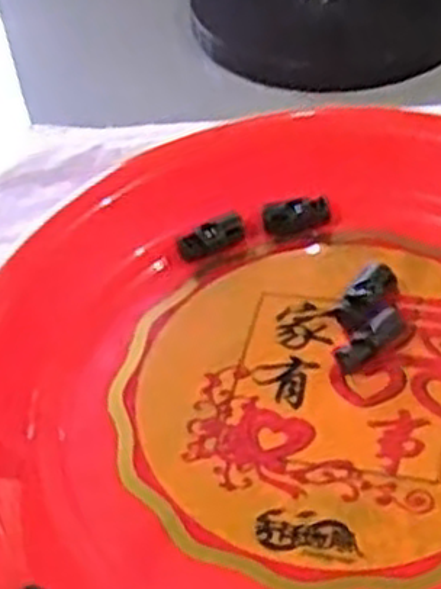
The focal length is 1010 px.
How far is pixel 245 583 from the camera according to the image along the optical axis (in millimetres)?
302

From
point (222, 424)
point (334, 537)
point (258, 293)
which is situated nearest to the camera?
point (334, 537)

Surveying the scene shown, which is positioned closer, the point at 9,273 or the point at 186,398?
the point at 186,398

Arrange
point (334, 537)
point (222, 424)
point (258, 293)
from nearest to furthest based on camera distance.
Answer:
1. point (334, 537)
2. point (222, 424)
3. point (258, 293)

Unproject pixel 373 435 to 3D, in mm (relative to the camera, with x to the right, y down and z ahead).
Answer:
(51, 47, 329)

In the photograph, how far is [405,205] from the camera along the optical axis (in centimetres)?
39.8

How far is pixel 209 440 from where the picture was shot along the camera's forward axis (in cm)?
33.6

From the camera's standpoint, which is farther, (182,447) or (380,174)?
(380,174)

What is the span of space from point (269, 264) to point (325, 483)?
0.341 ft

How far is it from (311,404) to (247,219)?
0.309 feet

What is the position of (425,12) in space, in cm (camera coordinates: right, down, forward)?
(30.5, -41.8, 149.9)

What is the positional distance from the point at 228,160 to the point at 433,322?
0.341 feet

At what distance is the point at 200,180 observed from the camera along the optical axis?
398mm

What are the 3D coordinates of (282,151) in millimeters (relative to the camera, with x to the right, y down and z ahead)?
(25, -57, 407)

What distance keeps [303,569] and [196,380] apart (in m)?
0.080

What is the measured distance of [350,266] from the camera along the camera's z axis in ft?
1.259

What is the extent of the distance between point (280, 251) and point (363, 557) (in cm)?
13.7

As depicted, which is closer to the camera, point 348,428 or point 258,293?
point 348,428

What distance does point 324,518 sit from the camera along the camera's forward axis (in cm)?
31.2

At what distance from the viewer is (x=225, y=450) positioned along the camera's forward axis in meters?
0.334

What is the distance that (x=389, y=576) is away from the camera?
29.8cm

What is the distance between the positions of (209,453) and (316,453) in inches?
1.41

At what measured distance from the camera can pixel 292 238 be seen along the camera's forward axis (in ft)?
1.313
